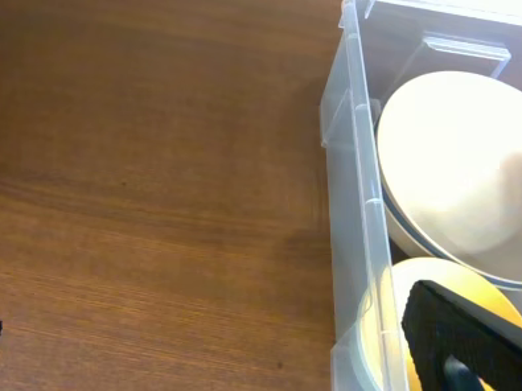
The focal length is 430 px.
How far is the white bowl located at (496, 194) beyond where the jaws currently end, along the gripper axis? (in cm) Answer in a sentence.
=> Counting only the direction the gripper points, the white bowl located at (496, 194) is ahead of the jaw tips by 28.6 cm.
The white bowl located at (496, 194) sideways from the fingers: how far? (in cm) Answer in a sentence.
=> Measured left/right from the fingertips, the white bowl located at (496, 194) sits 28.5 cm to the right.
